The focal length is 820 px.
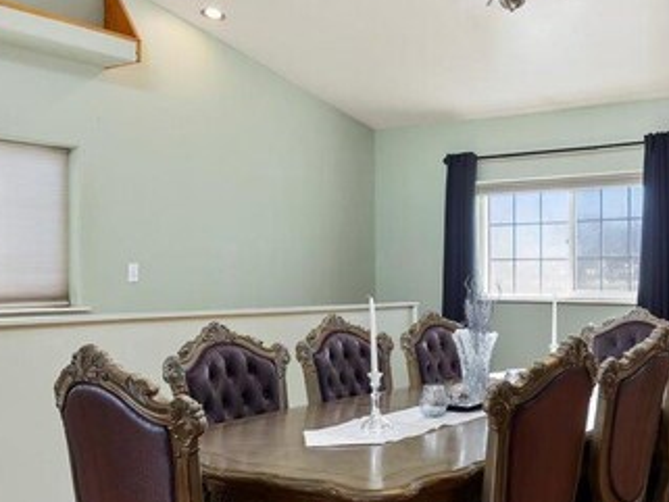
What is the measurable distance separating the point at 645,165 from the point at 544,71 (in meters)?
0.91

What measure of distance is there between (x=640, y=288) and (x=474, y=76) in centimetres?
181

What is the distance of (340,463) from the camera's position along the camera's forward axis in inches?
84.2

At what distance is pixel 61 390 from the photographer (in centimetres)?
195

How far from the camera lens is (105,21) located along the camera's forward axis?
16.8 feet

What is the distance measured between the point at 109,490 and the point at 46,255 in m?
3.33

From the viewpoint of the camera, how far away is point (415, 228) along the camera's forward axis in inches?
260

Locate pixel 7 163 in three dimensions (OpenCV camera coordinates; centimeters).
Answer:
(-178, -48, 479)

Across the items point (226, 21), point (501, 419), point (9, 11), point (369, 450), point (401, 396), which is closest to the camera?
point (501, 419)

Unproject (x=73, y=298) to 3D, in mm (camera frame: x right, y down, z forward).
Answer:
(-1503, 285, 4997)

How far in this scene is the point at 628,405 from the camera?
7.96 feet

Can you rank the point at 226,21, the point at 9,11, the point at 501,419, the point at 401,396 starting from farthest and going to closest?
the point at 226,21, the point at 9,11, the point at 401,396, the point at 501,419

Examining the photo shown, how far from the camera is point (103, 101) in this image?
5.10 metres

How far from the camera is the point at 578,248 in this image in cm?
576

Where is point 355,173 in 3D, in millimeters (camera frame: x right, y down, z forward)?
(184, -627, 6730)

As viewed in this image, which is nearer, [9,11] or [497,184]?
[9,11]

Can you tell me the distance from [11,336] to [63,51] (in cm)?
186

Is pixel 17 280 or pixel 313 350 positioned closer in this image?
pixel 313 350

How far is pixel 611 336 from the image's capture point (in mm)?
3752

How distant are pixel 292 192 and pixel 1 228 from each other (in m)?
2.13

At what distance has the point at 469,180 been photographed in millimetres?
6097

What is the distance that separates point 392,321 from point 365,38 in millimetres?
1876
